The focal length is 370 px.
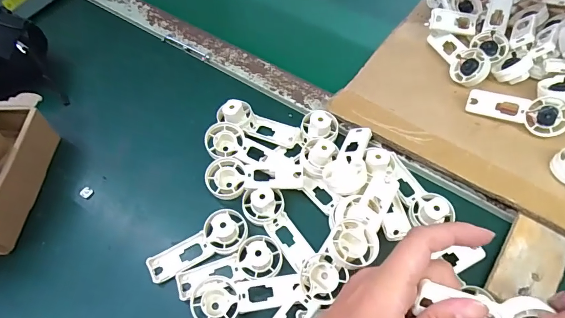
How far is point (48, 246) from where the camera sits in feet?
1.136

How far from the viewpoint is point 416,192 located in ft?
1.217

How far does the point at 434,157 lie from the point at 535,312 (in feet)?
0.574

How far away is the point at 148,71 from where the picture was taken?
46.0 cm

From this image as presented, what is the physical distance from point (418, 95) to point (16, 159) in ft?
1.359

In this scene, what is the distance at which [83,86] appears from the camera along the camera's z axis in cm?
44.9

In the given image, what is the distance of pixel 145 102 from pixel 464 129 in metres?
0.357

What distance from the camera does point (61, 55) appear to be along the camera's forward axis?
458mm

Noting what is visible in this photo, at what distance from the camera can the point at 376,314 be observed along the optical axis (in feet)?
0.700

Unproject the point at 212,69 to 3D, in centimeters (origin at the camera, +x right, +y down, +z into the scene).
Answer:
(-8.6, -11.0, 46.3)

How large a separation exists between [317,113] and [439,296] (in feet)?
0.705

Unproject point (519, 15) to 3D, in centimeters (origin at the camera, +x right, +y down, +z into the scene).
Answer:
(29.7, -17.9, 46.9)

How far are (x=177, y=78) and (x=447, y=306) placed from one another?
1.232 feet

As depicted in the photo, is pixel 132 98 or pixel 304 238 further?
pixel 132 98

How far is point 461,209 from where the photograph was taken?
0.374 metres

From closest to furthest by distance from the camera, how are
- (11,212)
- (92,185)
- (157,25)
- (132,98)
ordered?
(11,212) < (92,185) < (132,98) < (157,25)

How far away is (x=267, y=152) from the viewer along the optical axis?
14.96 inches

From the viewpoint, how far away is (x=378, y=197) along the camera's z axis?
0.325 metres

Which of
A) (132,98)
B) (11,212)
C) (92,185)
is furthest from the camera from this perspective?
(132,98)

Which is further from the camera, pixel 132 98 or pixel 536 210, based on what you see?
pixel 132 98

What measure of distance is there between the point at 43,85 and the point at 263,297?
34.7 cm

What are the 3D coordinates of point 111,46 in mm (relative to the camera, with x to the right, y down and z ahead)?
(-218, -144, 478)

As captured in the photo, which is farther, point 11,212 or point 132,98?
point 132,98
